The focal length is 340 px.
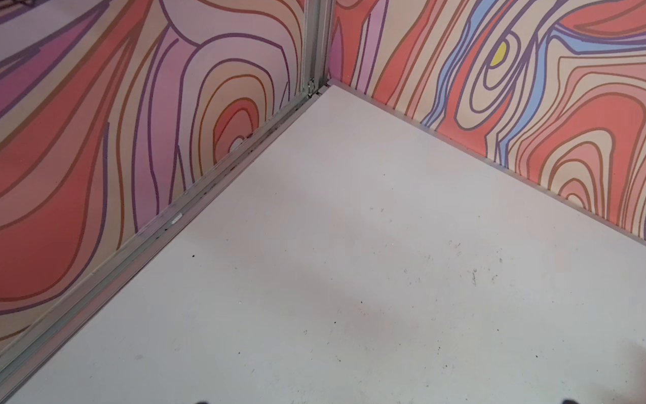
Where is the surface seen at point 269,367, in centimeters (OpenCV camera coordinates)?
(-4.6, 13.8, 30.4)

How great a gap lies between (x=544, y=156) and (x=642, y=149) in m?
0.125

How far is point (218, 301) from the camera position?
13.33 inches

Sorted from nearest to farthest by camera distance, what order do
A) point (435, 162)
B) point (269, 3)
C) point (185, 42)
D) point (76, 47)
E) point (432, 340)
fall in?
point (76, 47) → point (432, 340) → point (185, 42) → point (269, 3) → point (435, 162)

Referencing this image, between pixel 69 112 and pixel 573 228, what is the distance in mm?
589

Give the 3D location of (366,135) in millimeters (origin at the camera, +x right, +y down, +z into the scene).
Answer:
(68, -92, 514)

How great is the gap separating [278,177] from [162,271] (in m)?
0.161

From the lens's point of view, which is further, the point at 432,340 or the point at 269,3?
the point at 269,3

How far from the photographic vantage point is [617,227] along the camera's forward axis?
1.579 ft

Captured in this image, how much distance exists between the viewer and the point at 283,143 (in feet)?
1.579

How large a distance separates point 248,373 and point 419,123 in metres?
0.448

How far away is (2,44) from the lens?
262mm

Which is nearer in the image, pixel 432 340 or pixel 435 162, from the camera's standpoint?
pixel 432 340

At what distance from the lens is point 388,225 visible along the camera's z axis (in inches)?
16.31

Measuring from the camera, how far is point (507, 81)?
0.471 metres

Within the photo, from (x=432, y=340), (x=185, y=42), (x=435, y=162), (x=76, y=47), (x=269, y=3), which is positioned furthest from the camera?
(x=435, y=162)

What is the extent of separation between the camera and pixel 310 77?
2.013 feet

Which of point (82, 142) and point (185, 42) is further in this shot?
point (185, 42)

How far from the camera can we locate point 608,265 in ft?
1.352

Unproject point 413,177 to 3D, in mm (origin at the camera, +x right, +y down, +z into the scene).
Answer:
(130, -32, 470)

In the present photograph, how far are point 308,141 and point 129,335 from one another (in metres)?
0.293

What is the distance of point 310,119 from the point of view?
518mm

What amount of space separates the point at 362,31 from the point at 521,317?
0.449 meters
